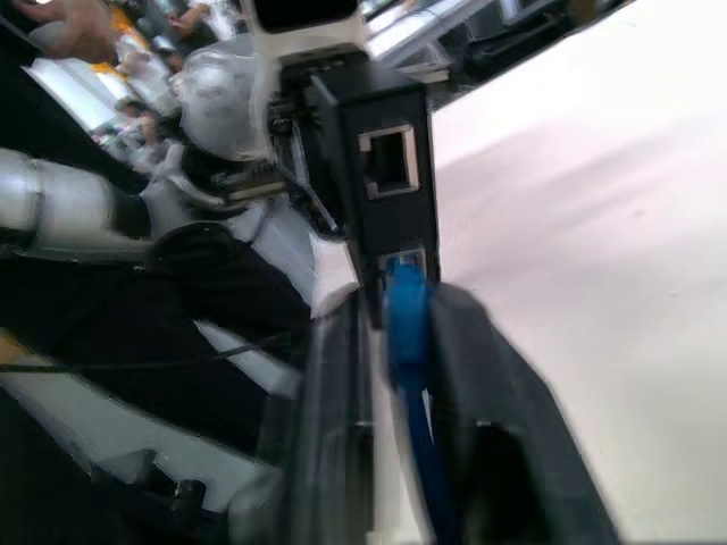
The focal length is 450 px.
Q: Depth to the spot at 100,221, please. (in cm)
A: 31.6 centimetres or so.
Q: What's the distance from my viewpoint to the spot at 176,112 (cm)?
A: The spot at 176,112 sits about 31.1 centimetres away.
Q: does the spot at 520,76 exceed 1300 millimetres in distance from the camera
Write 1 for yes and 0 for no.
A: 0
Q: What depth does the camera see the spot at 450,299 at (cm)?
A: I'd say 8.5 centimetres.
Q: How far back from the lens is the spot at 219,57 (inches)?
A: The spot at 219,57 sits about 10.1 inches away.
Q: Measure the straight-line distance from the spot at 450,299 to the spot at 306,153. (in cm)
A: Just about 8.6 centimetres.
